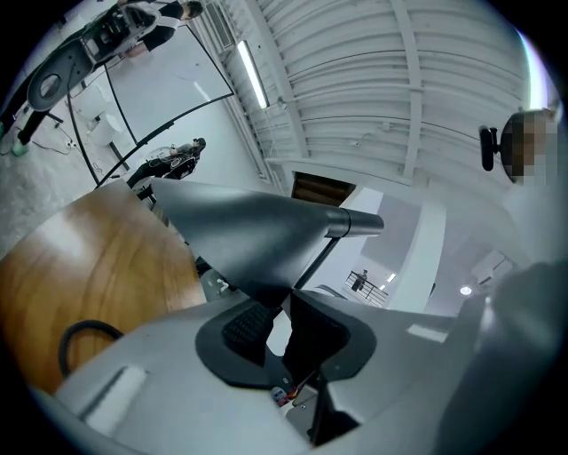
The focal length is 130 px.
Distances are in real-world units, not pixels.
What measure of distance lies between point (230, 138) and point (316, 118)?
83.64 inches

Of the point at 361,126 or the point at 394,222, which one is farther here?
the point at 394,222

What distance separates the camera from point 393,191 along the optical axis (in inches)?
53.81

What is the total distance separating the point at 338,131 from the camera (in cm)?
163.3

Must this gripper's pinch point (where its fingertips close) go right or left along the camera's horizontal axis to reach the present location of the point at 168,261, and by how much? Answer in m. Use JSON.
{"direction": "left", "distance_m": 0.533}

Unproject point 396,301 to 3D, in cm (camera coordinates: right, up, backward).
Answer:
(66.4, -44.3, -59.3)

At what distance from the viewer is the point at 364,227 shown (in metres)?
0.17

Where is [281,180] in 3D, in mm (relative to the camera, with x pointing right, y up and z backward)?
(-52, 1198, -3391)

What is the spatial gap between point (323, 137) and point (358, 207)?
1.25m

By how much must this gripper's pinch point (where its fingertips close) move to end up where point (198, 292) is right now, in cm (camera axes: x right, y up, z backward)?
(-41.0, -25.8, -42.3)

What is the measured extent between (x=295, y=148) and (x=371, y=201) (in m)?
1.80

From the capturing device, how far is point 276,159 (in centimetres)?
270.3

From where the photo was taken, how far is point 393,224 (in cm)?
290.7

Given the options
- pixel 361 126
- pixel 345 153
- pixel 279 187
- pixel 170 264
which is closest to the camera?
pixel 170 264

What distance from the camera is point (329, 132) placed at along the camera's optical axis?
1.75 m

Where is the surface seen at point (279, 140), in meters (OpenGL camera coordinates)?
(-0.101, 1.872, -2.631)

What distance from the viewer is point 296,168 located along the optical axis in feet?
8.19

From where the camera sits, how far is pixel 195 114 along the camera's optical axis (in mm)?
2022

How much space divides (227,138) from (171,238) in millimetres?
3070

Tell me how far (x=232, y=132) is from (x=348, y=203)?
306.0 cm

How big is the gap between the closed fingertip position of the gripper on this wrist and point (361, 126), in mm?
2074

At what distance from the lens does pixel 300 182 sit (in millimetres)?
2776

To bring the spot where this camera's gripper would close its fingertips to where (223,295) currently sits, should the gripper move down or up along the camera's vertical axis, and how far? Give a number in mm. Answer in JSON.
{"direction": "down", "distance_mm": 926}

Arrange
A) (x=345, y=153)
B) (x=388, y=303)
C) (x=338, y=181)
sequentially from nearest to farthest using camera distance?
(x=388, y=303), (x=345, y=153), (x=338, y=181)

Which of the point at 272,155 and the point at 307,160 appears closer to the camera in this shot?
the point at 307,160

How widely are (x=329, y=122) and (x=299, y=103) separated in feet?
1.99

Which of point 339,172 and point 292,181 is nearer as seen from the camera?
point 339,172
